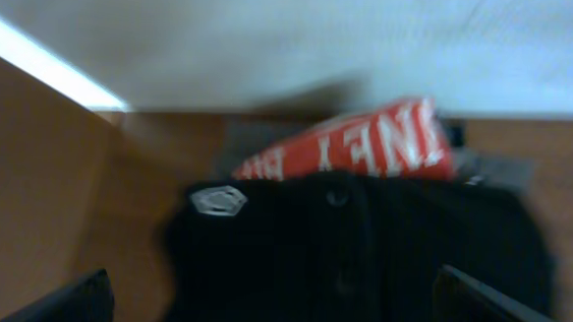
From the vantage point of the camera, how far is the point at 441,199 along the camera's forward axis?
19.2cm

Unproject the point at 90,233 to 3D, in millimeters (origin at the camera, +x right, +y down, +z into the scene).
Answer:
(-246, 90, 401)

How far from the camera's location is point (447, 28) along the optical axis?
23.1cm

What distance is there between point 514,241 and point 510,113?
183 millimetres

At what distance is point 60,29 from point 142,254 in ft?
0.802

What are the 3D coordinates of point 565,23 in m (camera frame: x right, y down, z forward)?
(0.175, -0.086, 0.214)

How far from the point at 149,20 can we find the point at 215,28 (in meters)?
0.056

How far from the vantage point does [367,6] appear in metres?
0.223

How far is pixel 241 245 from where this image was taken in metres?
0.177

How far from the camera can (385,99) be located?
0.334m

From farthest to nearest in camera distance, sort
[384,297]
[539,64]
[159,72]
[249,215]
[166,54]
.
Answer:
1. [159,72]
2. [166,54]
3. [539,64]
4. [249,215]
5. [384,297]

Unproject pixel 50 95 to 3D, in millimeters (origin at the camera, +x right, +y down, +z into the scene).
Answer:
(-271, -75, 369)

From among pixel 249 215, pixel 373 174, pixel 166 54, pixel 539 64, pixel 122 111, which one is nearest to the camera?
pixel 249 215

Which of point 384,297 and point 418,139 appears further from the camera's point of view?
point 418,139

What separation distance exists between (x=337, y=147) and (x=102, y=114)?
370 millimetres

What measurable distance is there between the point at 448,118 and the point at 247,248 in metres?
0.249

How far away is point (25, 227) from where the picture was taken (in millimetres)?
350

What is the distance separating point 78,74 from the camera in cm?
37.5

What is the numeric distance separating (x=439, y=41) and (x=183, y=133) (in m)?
0.295

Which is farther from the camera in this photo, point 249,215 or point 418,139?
point 418,139

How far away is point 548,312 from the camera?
16.6 centimetres

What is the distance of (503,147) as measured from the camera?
12.12 inches

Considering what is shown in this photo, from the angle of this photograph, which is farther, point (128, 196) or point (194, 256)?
point (128, 196)
